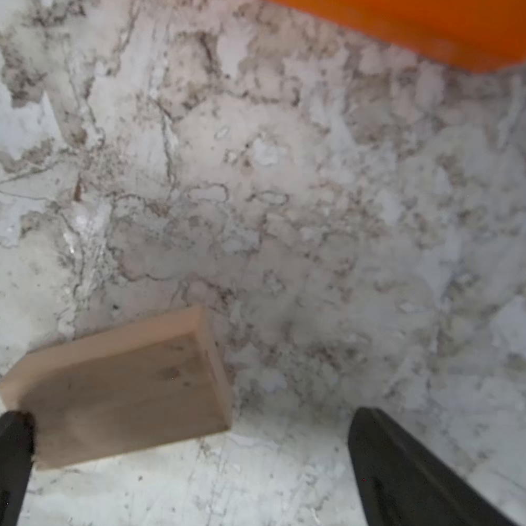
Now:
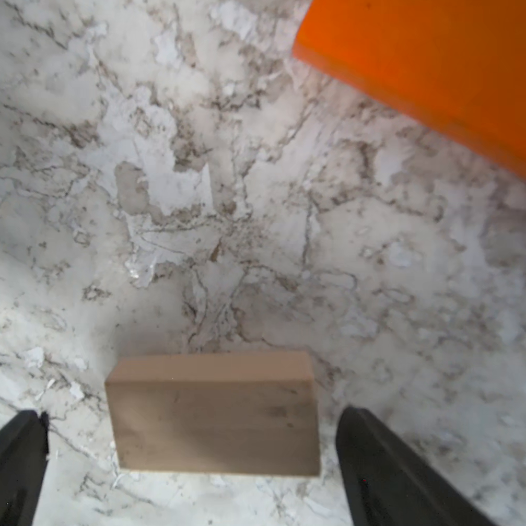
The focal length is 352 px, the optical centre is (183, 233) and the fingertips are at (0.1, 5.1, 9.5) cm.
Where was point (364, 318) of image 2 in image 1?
[243, 229]
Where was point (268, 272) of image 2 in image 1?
[136, 200]
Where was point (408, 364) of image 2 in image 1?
[298, 269]
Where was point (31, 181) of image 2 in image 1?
out of view
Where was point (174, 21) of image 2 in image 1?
out of view
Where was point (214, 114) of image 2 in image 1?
[39, 32]
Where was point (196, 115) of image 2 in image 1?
[20, 37]
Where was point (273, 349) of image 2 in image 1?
[160, 286]
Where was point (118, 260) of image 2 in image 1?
out of view
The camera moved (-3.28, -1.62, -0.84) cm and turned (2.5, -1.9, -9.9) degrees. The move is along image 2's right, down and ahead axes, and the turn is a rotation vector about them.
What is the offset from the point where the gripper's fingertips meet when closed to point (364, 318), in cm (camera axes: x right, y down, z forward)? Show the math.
In image 1: (243, 229)
Lens distortion: small
With the camera's turn undone = (243, 229) rotated by (-2.5, 1.9, 9.9) degrees = (254, 256)
Disparity in x = 254 - 364 = -110 px
Pixels from centre = 254 - 183 = 71 px
Depth = (focal length · move right - pixels from centre · move ahead) / disparity = (352 · (-3.28) - 71 · (-0.84)) / (-110) = (-1154.56 - (-59.64)) / (-110) = -1094.92 / (-110) = 10.0 cm
Right of the camera ≈ 5.1 cm
Down from the camera ≈ 2.2 cm
From the fingertips = (right, down, depth) - fingertips = (5.1, 2.2, 10.0) - (0.1, 5.1, 9.5) = (5.0, -2.9, 0.5) cm
Would closing now pinch that exact spot? no
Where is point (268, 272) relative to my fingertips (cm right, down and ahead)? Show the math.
In image 1: (136, 200)
Lens distortion: small
With the camera's turn undone = (136, 200) rotated by (-2.5, 1.9, 9.9) degrees = (153, 209)
Disparity in x = 153 - 268 = -115 px
Pixels from centre = 153 - 183 = -30 px
Depth = (focal length · move right - pixels from centre · move ahead) / disparity = (352 · (-3.28) - (-30) · (-0.84)) / (-115) = (-1154.56 - 25.2) / (-115) = -1179.76 / (-115) = 10.3 cm
Right of the camera = (x - centre x) · depth / focal length = (268 - 183) · 10.3 / 352 = 2.5 cm
Down from the camera = (y - centre y) · depth / focal length = (272 - 233) · 10.3 / 352 = 1.1 cm
From the fingertips = (right, down, depth) - fingertips = (2.5, 1.1, 10.3) - (0.1, 5.1, 9.5) = (2.4, -4.0, 0.8) cm
Would closing now pinch that exact spot? no
